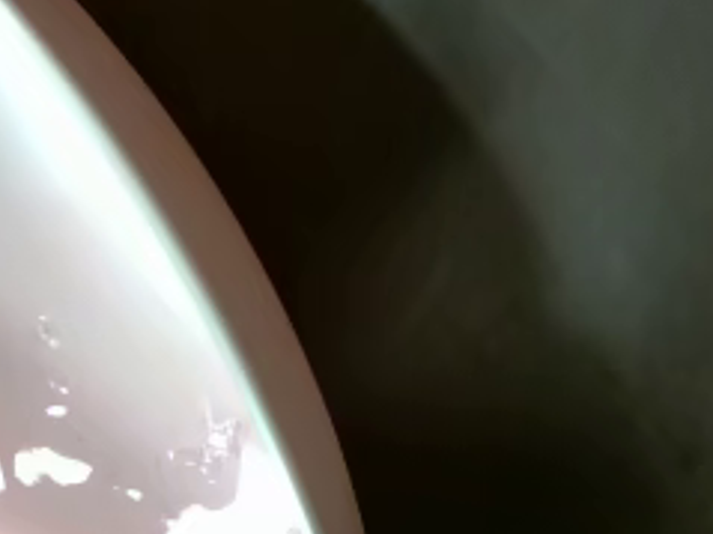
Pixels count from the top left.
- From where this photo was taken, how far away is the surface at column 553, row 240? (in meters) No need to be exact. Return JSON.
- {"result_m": 0.08}
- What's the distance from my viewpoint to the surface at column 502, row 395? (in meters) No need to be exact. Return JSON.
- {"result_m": 0.09}
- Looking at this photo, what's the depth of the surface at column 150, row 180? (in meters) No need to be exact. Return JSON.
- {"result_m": 0.09}
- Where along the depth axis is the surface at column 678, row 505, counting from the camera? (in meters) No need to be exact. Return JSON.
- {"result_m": 0.08}
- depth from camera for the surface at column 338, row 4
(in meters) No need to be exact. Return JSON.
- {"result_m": 0.08}
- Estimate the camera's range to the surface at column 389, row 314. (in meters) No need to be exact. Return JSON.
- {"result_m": 0.09}
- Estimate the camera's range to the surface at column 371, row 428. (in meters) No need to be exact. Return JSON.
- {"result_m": 0.09}
